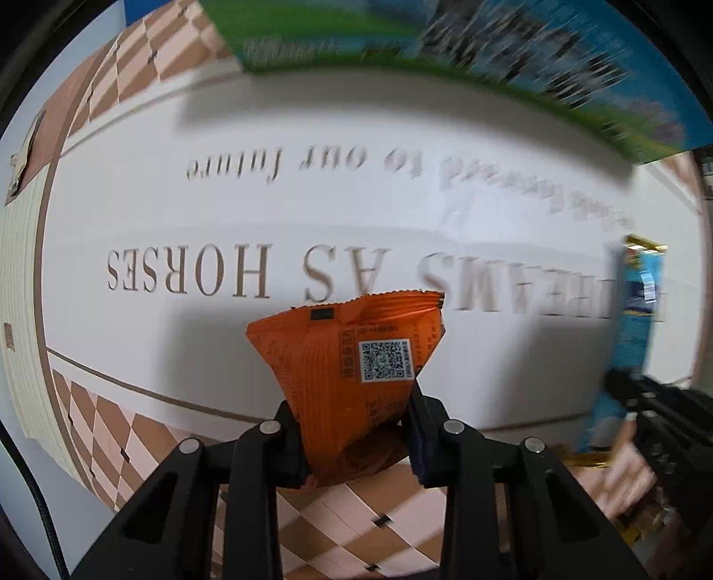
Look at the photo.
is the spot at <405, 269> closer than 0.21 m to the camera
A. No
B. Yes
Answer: B
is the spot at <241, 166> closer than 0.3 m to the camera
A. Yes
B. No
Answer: A
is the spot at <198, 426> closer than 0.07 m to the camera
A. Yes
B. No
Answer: B
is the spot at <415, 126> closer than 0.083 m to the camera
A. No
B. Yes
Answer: A
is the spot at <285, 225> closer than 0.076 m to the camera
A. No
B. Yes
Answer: A
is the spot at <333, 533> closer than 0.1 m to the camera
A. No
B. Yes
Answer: A
